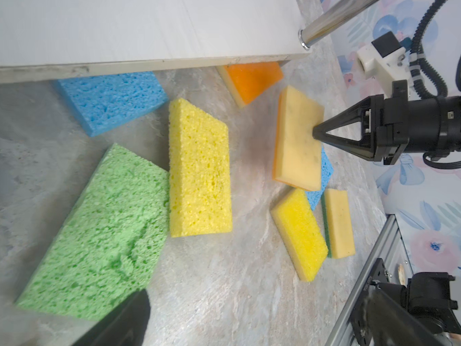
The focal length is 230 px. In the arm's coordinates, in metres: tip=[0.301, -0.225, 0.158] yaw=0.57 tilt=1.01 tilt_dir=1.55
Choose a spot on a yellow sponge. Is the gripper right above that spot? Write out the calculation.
Yellow sponge: pixel (200, 181)
Spot straight below the gripper: (148, 278)
Error right in the picture ≈ 0.034 m
Error up in the picture ≈ 0.080 m
Picture right, in the arm's axes = (cos(yaw), sin(yaw)) = (cos(0.57), sin(0.57)) = (0.842, 0.540)
Picture up, in the arm's axes = (-sin(yaw), cos(yaw)) = (-0.540, 0.842)
Move = error right · picture right + error up · picture up = 0.034 · (0.842, 0.540) + 0.080 · (-0.540, 0.842) = (-0.015, 0.086) m
Target = tip + move = (0.301, -0.225) + (-0.015, 0.086) = (0.286, -0.139) m
Length of the move = √((-0.015)² + 0.086²) = 0.087 m
Lined up (within 0.02 m)? 0.087 ≥ 0.02, so no
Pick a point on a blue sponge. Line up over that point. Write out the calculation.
Blue sponge: pixel (108, 101)
Spot straight below the gripper: (148, 278)
Error right in the picture ≈ -0.051 m
Error up in the picture ≈ 0.132 m
Picture right, in the arm's axes = (cos(yaw), sin(yaw)) = (cos(0.57), sin(0.57)) = (0.842, 0.540)
Picture up, in the arm's axes = (-sin(yaw), cos(yaw)) = (-0.540, 0.842)
Move = error right · picture right + error up · picture up = -0.051 · (0.842, 0.540) + 0.132 · (-0.540, 0.842) = (-0.114, 0.084) m
Target = tip + move = (0.301, -0.225) + (-0.114, 0.084) = (0.187, -0.141) m
Length of the move = √((-0.114)² + 0.084²) = 0.142 m
Lined up already (within 0.02 m)? 0.142 ≥ 0.02, so no
